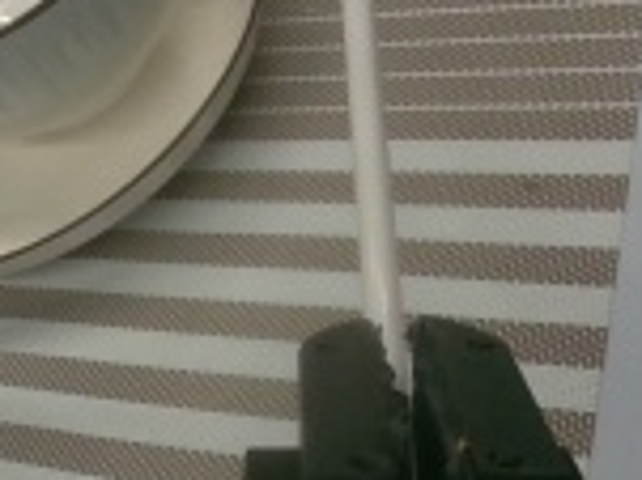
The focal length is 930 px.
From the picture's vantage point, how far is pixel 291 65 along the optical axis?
12.15 inches

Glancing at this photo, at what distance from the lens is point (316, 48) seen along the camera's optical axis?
30.9cm

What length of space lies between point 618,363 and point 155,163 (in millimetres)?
134

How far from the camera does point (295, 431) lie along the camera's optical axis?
238mm

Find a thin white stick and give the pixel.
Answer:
[376,142]

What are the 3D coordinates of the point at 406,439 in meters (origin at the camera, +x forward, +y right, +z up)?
(0.083, 0.008, -0.018)

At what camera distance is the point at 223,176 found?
293 millimetres

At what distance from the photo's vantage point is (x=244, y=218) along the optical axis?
28.1cm

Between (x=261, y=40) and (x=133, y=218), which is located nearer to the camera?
(x=133, y=218)

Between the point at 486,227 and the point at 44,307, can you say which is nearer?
the point at 486,227

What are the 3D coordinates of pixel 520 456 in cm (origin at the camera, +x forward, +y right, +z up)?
(7.5, 1.6, -1.8)

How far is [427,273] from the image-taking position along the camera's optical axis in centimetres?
25.1

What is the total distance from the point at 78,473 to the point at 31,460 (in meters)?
0.02

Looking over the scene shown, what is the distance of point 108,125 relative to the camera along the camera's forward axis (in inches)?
12.07

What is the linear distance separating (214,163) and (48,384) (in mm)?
86

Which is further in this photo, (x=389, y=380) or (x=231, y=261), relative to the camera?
(x=231, y=261)

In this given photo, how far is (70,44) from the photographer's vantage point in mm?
255

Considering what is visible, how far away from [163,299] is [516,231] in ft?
0.34
